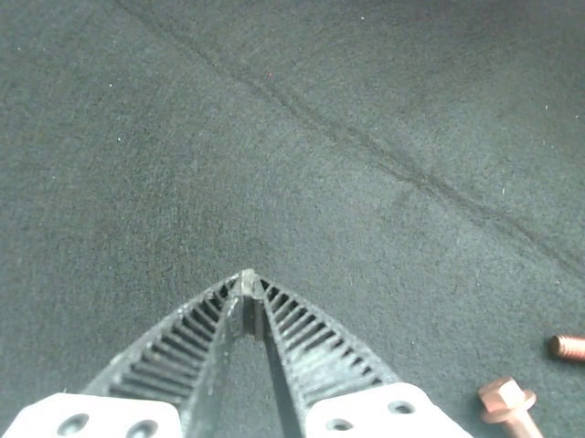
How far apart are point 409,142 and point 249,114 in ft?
0.265

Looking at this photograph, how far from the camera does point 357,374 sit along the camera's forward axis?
0.086 metres

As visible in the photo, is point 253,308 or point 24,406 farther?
point 24,406

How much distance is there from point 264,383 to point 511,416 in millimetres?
84

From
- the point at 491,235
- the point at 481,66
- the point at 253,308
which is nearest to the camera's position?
the point at 253,308

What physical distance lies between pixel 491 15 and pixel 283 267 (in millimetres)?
200

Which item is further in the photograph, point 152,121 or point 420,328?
point 152,121

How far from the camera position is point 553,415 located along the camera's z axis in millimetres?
151

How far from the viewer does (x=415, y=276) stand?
0.569 ft

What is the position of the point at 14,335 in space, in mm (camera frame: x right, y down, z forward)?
(-103, 46, 159)

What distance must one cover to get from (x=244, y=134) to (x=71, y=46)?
4.36 inches

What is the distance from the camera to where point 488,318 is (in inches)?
6.56

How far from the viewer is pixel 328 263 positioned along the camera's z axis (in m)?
0.175

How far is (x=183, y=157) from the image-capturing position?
196mm

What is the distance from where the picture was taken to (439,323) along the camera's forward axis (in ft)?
0.541

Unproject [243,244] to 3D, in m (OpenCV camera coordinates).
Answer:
(-0.018, 0.013, 0.178)

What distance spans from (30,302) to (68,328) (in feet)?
0.065

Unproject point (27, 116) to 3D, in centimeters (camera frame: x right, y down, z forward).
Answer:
(-12.6, -4.8, 20.4)

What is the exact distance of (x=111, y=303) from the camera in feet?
0.542

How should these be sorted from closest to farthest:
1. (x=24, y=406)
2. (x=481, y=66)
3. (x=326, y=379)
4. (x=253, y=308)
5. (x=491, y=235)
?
(x=326, y=379) < (x=253, y=308) < (x=24, y=406) < (x=491, y=235) < (x=481, y=66)

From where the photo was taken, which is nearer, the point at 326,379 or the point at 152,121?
the point at 326,379

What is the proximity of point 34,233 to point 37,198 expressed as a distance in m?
0.017

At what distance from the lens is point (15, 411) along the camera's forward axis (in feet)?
0.482
